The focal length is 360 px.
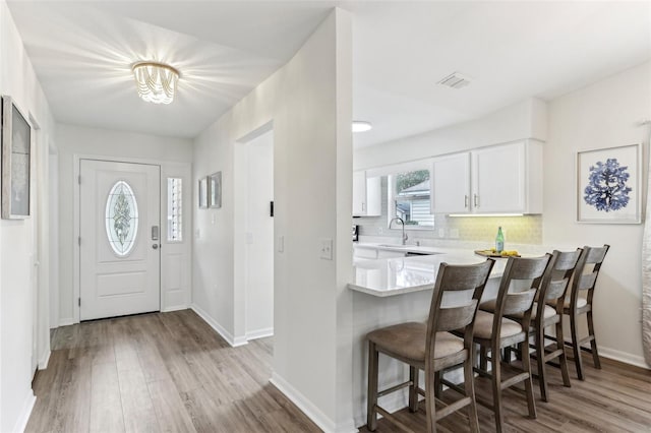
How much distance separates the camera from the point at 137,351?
11.3 feet

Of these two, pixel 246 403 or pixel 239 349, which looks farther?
pixel 239 349

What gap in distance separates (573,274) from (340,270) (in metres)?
2.02

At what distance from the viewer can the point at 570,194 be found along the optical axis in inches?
137

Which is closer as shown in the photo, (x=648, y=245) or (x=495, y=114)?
(x=648, y=245)

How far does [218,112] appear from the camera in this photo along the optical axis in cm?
387

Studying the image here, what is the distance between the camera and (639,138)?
3055mm

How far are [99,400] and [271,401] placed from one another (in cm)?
121

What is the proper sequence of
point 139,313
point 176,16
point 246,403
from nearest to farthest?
1. point 176,16
2. point 246,403
3. point 139,313

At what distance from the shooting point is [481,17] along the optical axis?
7.30ft

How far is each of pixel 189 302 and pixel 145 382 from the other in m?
2.30

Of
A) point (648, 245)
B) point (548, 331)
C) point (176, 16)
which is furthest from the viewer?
point (548, 331)

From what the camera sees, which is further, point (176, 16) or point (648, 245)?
point (648, 245)

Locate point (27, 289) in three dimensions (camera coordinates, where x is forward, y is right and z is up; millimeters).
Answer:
(2436, -2028, -496)

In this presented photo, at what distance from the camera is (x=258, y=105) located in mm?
3162

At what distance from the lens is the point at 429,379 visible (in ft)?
5.84

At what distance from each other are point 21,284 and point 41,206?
121 cm

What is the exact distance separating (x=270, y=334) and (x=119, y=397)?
158cm

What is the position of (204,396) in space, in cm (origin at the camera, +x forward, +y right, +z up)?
(258, -87, -130)

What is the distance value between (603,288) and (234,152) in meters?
3.77

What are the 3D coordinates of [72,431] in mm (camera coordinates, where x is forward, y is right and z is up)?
(2156, -1526, -1298)

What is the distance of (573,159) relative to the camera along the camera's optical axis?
3.48m

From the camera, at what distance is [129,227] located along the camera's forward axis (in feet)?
15.5
